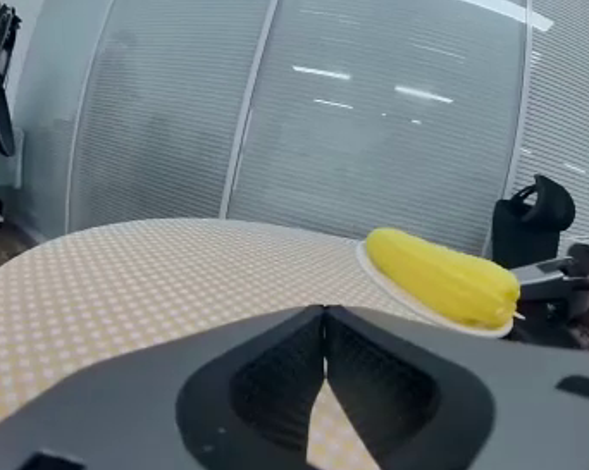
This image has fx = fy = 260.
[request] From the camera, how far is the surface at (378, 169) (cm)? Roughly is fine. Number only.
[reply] 90
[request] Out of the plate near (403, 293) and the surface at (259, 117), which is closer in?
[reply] plate near (403, 293)
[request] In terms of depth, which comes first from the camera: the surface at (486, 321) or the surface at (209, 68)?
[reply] surface at (486, 321)
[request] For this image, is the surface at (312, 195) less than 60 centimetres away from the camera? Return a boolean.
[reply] False
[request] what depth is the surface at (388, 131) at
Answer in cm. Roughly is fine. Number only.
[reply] 85
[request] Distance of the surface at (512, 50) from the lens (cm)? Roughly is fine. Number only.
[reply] 65
